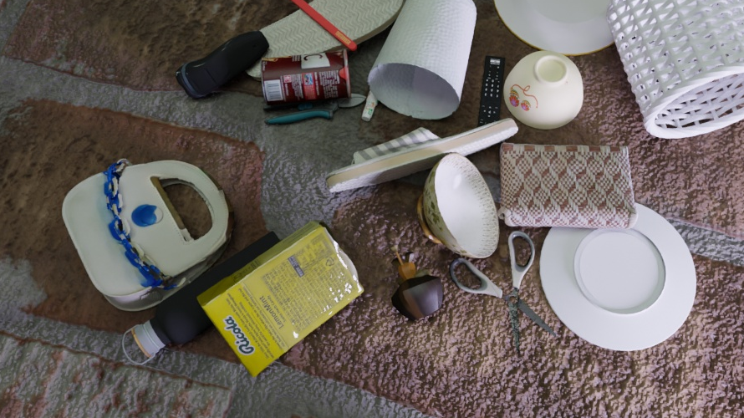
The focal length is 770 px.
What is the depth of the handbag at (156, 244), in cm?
100.9
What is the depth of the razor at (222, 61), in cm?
111.8
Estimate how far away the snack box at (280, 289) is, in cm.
96.3
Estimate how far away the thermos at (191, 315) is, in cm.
97.8
